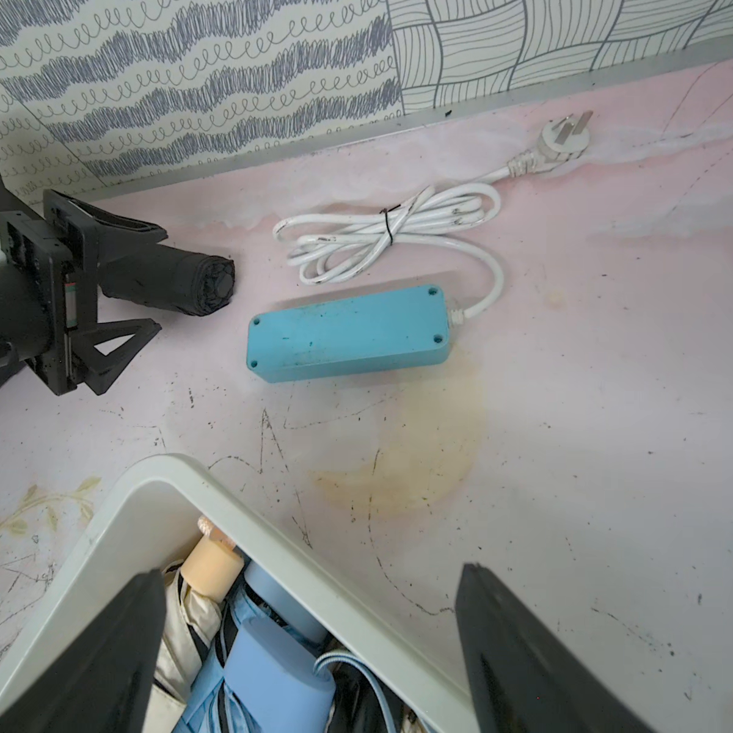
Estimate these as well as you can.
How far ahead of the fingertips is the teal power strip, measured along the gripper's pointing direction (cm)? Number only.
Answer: 22.1
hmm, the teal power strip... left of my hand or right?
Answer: right
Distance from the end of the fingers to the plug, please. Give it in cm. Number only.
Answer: 35.3
